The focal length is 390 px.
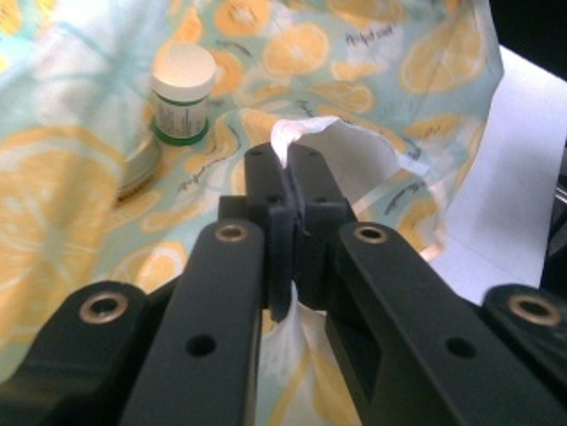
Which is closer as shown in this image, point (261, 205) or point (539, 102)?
point (261, 205)

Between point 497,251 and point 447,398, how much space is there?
0.989ft

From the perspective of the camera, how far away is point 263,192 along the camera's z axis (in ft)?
0.260

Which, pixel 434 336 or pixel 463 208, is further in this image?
pixel 463 208

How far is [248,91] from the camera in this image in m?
0.279

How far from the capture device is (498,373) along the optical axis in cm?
4.6

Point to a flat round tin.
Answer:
(137, 169)

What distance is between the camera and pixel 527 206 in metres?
0.335

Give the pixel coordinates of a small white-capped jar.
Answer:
(181, 93)

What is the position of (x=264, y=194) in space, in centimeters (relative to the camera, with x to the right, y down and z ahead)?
(-0.4, -0.4, 7.8)

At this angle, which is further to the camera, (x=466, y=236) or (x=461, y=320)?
(x=466, y=236)

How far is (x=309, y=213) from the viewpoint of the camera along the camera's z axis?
74 mm

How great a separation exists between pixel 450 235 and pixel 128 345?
28.7 centimetres

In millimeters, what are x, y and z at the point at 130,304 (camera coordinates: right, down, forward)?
(-22, 13, 54)

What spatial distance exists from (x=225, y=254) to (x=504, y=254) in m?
0.303

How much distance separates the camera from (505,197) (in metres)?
0.333

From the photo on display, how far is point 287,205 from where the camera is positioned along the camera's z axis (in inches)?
2.97

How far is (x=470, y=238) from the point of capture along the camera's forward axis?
0.303 meters

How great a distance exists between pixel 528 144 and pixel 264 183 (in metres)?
0.369
